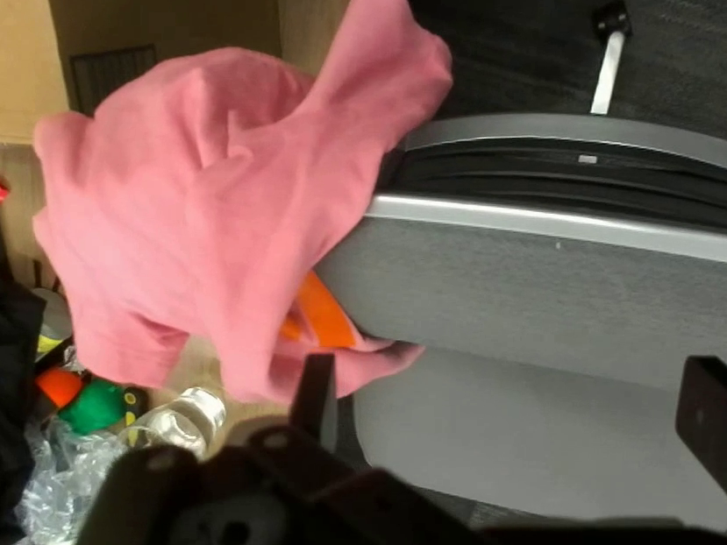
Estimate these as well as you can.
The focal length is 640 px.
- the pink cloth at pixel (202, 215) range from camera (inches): 8.7
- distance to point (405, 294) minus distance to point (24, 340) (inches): -19.6
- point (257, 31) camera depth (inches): 20.9
